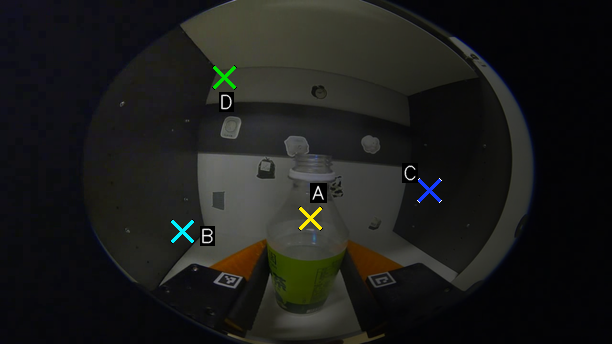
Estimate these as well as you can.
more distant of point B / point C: point C
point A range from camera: 0.099m
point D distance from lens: 0.232m
